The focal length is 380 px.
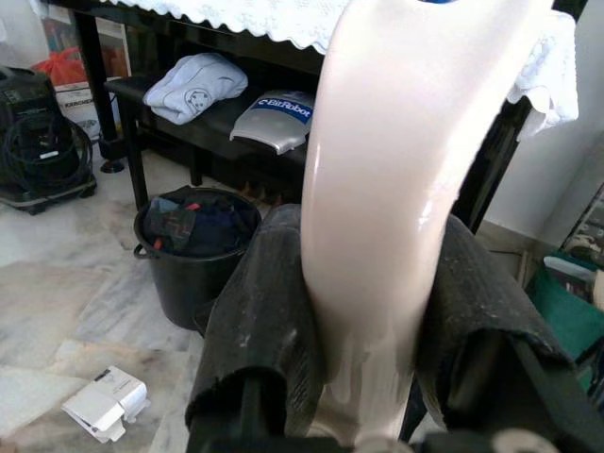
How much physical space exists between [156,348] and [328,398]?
95.2cm

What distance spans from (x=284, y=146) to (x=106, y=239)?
737mm

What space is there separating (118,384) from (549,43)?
0.989 metres

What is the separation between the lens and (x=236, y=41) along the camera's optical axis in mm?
847

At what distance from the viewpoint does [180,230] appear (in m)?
0.840

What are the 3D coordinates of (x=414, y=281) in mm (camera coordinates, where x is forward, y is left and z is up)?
(59, -17, -9)

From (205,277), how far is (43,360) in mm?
421

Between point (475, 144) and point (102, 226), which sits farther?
point (102, 226)

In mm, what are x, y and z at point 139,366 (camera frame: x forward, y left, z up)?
(870, 377, -334)

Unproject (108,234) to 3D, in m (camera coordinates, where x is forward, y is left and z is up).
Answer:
(1.218, 0.627, -0.044)

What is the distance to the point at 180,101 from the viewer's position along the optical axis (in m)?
0.884

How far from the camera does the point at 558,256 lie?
3.329ft

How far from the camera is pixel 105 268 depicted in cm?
109.6

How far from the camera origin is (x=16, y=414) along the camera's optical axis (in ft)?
2.522

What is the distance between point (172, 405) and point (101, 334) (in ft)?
0.880

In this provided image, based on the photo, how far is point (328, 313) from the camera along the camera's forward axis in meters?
0.064

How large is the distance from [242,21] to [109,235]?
2.587ft

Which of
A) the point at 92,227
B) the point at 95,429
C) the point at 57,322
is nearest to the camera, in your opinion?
the point at 95,429

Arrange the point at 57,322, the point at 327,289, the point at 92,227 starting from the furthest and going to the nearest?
the point at 92,227
the point at 57,322
the point at 327,289

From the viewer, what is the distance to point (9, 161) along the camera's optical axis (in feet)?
3.667

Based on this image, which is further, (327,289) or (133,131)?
(133,131)

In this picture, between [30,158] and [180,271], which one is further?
[30,158]

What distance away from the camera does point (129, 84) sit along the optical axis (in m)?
1.035
